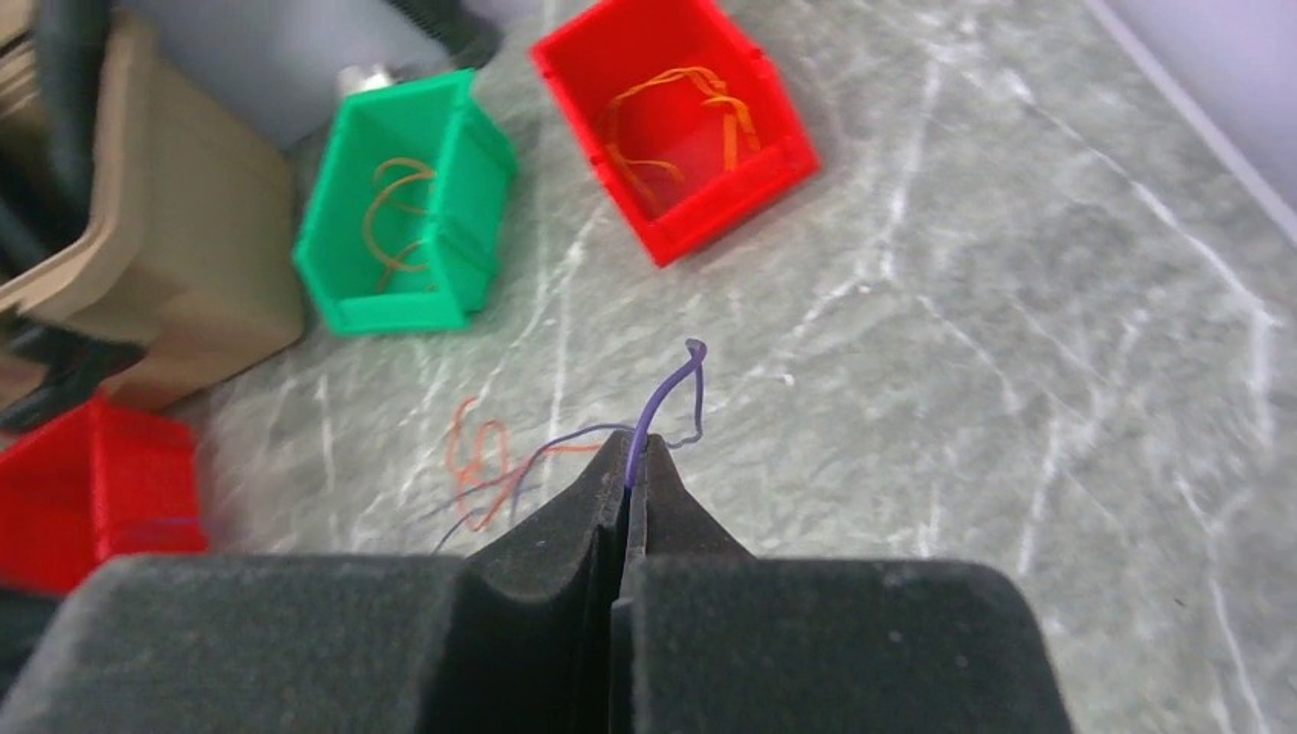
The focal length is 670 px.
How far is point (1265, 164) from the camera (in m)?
0.352
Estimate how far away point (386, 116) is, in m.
0.509
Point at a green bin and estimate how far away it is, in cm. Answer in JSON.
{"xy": [407, 126], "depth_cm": 51.5}
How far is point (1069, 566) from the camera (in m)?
0.320
